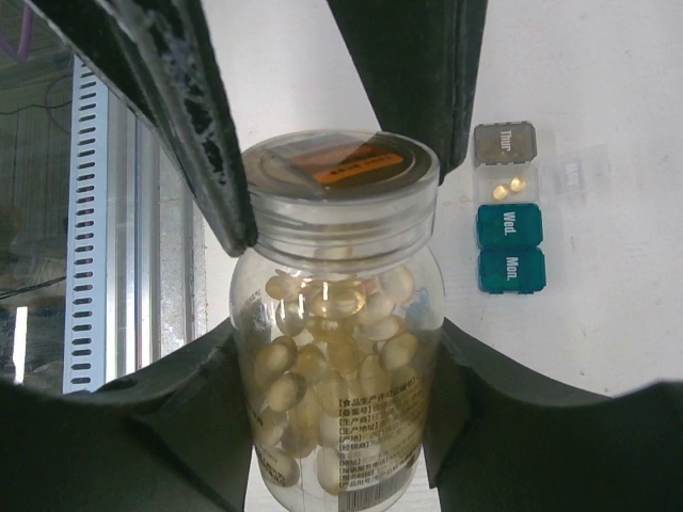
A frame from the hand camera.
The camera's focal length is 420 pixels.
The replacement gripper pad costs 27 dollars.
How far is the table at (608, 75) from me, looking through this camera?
0.292 metres

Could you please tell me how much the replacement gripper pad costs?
27 dollars

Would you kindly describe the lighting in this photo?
The scene is evenly and brightly lit, with the white surface clearly visible.

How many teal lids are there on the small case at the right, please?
Two

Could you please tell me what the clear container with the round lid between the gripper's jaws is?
A jar of softgel capsules

